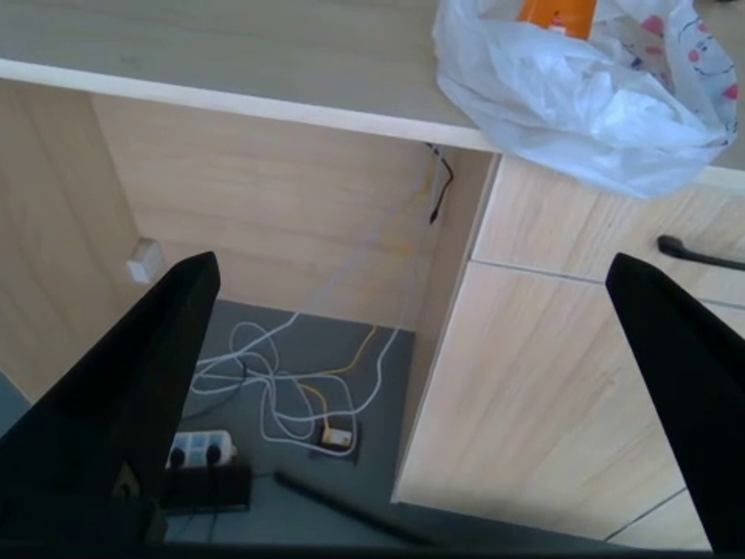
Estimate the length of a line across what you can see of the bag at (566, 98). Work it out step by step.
Real span ~ 23.8 cm
Opposite edges: (450, 98), (736, 98)
Apparent span = 736 - 450 = 286 px
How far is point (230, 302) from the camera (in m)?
1.380
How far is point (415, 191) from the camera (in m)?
1.016
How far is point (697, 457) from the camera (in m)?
0.095
